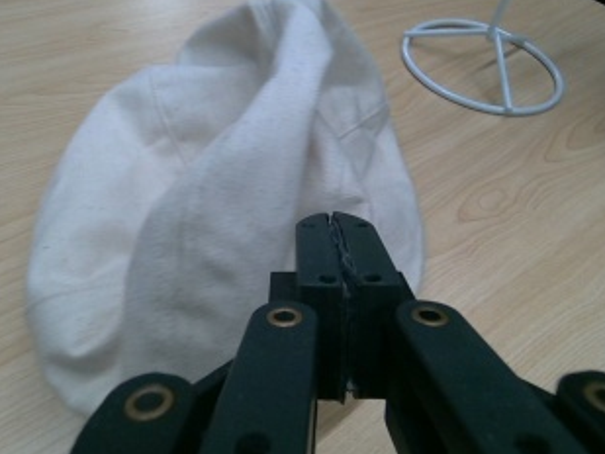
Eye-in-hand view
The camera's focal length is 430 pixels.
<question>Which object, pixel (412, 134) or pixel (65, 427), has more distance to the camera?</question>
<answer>pixel (412, 134)</answer>
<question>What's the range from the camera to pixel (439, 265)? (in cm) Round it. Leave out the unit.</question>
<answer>23</answer>
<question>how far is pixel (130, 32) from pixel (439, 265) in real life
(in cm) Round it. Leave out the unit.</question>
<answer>29</answer>
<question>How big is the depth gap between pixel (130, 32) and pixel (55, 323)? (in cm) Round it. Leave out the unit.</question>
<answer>17</answer>
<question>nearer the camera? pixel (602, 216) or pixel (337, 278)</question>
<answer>pixel (337, 278)</answer>
